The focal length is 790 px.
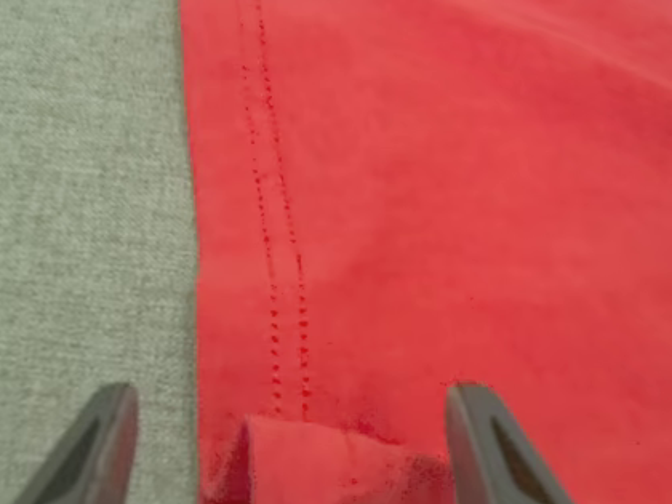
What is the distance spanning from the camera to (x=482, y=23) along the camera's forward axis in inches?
7.35

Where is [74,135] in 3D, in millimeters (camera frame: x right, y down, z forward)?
(-51, -23, 151)

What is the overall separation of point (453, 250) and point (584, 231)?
29 mm

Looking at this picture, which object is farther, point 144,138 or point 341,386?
point 144,138

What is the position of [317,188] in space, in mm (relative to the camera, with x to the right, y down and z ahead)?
(-4, -12, 152)

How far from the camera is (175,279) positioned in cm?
13.7

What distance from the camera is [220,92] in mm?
163

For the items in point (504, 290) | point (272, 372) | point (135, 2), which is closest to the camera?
point (272, 372)

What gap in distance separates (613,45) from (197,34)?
10.3 cm

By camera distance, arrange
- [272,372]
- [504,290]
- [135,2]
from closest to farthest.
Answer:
[272,372] → [504,290] → [135,2]

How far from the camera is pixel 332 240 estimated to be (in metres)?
0.145

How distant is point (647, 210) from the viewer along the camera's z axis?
0.555 ft

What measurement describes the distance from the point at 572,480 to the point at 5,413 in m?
0.092

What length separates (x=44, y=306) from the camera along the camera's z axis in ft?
0.422

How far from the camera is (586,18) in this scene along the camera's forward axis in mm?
209

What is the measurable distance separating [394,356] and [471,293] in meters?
0.021

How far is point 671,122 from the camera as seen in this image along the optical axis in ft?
0.601

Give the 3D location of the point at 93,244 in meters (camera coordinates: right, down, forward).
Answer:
(-0.043, -0.002, 0.138)

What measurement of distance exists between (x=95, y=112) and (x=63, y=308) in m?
0.046

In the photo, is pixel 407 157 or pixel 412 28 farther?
pixel 412 28

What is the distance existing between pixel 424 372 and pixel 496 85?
76 millimetres

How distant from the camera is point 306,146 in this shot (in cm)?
15.8

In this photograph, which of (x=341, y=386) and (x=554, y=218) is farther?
(x=554, y=218)
